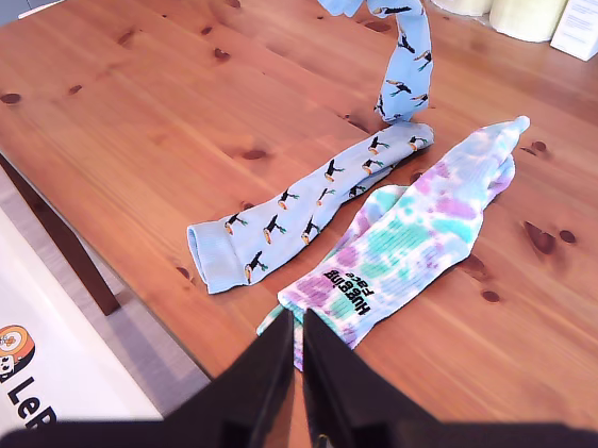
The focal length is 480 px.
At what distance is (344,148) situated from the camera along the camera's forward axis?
0.56 m

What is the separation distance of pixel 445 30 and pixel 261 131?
34.0 centimetres

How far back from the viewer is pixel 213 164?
0.55m

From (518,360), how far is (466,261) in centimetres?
9.9

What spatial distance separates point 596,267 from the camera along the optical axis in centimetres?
44.5

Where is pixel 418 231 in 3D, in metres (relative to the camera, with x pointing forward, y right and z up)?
(0.440, 0.109, -0.007)

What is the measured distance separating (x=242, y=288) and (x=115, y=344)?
3.100 feet

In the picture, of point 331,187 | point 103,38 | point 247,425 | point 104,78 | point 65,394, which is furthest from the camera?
point 103,38

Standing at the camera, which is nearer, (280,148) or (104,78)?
(280,148)

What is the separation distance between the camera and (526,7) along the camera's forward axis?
0.66 meters

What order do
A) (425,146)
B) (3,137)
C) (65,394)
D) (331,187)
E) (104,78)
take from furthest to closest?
(104,78) > (3,137) > (425,146) > (331,187) > (65,394)

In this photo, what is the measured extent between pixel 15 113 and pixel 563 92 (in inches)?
27.48

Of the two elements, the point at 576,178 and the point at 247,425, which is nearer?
the point at 247,425

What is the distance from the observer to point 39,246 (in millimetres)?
1412

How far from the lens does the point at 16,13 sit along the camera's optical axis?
74.01 inches

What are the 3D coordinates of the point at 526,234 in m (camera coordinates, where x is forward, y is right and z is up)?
(0.471, 0.219, -0.010)

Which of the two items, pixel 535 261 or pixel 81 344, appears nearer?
pixel 81 344

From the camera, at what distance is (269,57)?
2.239 feet

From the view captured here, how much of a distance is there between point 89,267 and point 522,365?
0.99 metres

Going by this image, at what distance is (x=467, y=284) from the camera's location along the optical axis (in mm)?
437

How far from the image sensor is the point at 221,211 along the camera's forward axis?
50.1 cm

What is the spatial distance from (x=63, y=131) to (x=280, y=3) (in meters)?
0.40

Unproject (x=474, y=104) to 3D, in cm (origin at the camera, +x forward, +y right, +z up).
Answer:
(60.1, 21.6, 14.7)
